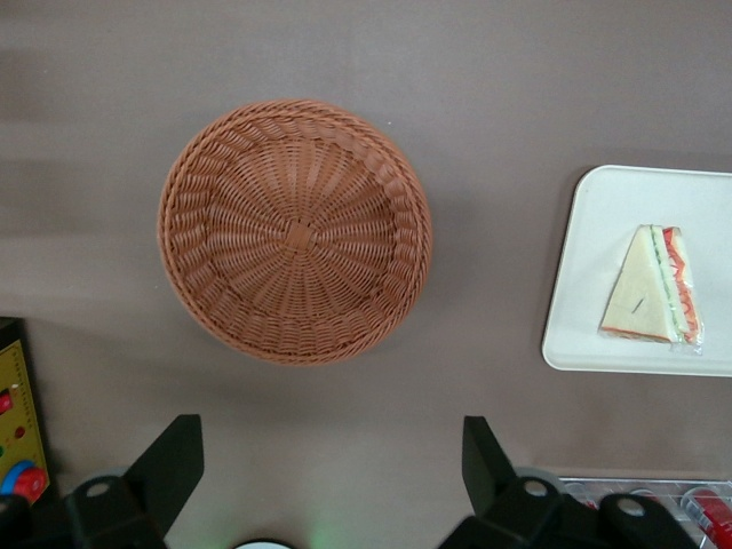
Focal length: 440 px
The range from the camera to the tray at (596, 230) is 53.7 cm.
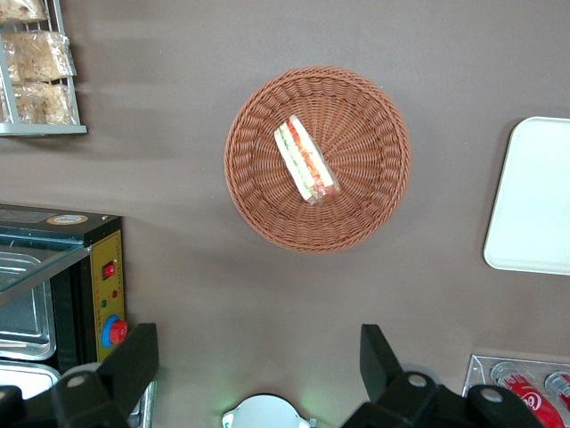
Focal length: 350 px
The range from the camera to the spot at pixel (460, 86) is 55.9 cm.
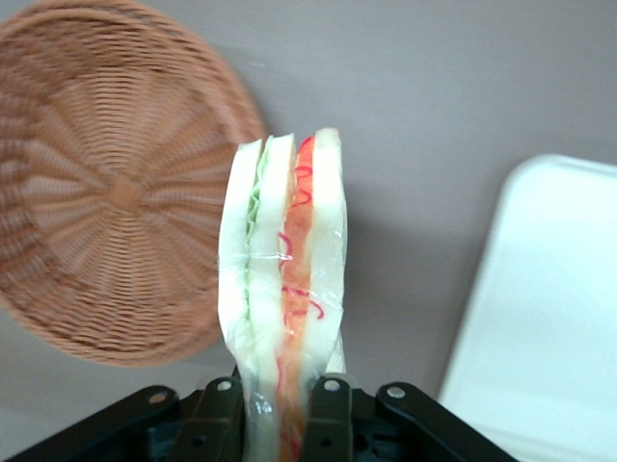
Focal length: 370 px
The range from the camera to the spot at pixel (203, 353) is 37.5 cm.
